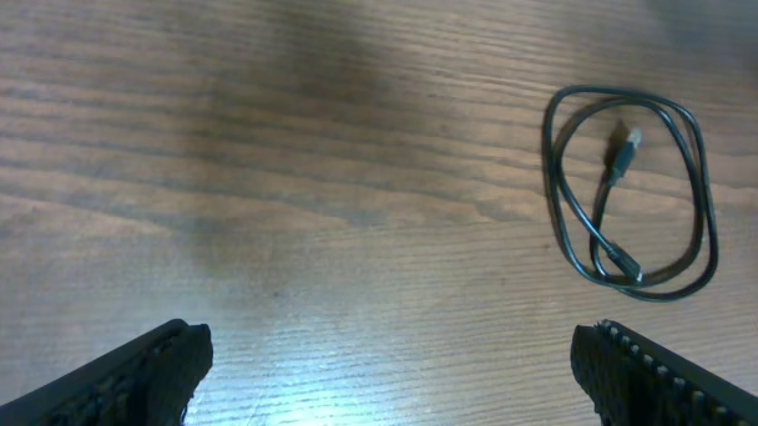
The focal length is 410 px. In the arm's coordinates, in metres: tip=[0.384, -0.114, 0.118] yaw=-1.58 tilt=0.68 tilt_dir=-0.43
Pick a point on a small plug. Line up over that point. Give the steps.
Small plug: at (622, 158)
Going straight down, the gripper lands at: (317, 299)
Offset right in the picture: about 0.199 m
Offset up in the picture: about 0.091 m
Picture right, in the arm's axes = (cos(yaw), sin(yaw)) = (cos(-1.58), sin(-1.58)) = (-0.009, -1.000)
Picture up, in the arm's axes = (-sin(yaw), cos(yaw)) = (1.000, -0.009)
Move = offset right * picture right + offset up * picture up = 0.199 * (-0.009, -1.000) + 0.091 * (1.000, -0.009) = (0.089, -0.200) m
Goal = tip + move = (0.384, -0.114) + (0.089, -0.200) = (0.473, -0.314) m
Distance to move = sqrt(0.089^2 + (-0.200)^2) = 0.219 m
Lined up before the move (within 0.02 m)? 0.219 >= 0.02, so no
